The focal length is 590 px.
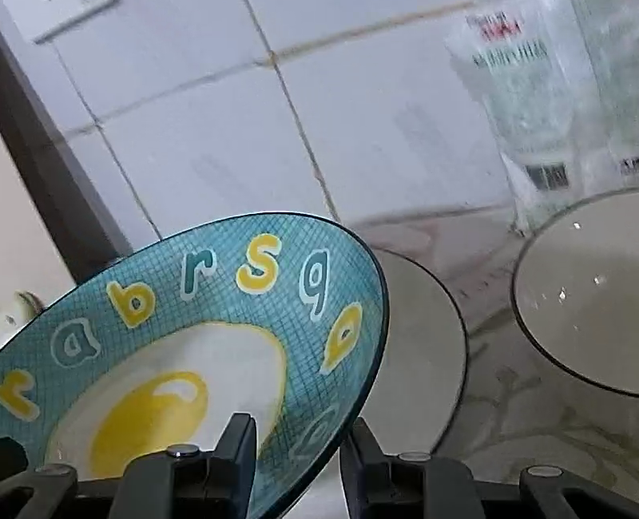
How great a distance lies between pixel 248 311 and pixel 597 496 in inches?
6.45

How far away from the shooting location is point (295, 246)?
223 millimetres

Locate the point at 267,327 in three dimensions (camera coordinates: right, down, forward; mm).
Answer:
(-19, 25, 213)

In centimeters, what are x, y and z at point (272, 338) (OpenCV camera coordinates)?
(-1.6, 2.8, 20.8)

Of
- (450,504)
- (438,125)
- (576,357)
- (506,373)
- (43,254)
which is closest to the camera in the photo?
(450,504)

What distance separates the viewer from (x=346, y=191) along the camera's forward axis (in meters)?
0.415

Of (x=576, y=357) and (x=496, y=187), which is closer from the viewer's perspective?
(x=576, y=357)

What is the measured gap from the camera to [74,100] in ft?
1.364

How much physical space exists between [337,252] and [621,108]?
193mm

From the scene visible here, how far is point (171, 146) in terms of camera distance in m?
0.425

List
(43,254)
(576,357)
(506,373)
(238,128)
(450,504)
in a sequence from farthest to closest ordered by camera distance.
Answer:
(43,254)
(238,128)
(506,373)
(576,357)
(450,504)

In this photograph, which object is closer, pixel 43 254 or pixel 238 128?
pixel 238 128

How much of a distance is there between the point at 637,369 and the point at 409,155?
0.204m

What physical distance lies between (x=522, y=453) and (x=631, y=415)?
0.220ft

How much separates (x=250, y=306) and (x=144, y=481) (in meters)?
0.143

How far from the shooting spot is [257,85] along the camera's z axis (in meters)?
0.379

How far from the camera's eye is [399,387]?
0.259 meters

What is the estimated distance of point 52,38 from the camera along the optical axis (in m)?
0.383

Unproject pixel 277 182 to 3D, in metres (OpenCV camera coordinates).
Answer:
(-0.030, -0.055, 0.424)

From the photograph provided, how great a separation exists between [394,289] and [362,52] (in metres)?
0.149

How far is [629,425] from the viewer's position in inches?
7.11

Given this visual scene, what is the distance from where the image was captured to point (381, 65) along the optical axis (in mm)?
351

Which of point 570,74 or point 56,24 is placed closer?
point 570,74
